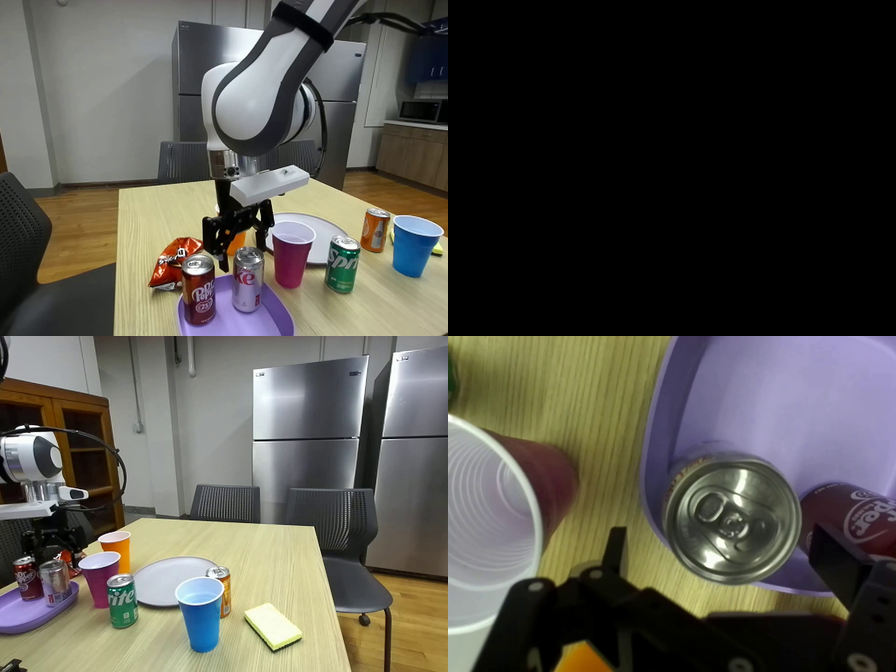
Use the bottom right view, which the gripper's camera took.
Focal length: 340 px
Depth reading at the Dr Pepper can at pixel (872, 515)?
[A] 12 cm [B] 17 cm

B

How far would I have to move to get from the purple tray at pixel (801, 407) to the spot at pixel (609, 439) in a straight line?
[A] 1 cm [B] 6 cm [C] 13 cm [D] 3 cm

C

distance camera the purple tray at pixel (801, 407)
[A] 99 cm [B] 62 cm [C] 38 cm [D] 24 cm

D

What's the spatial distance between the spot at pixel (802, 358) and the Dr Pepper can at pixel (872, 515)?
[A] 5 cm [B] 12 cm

B

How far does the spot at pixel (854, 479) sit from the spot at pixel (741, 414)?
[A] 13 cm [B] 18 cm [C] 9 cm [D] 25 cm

C

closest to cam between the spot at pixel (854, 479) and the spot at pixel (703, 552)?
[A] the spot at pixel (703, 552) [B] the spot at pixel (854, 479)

A

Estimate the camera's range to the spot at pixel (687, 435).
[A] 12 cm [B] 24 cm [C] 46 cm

B

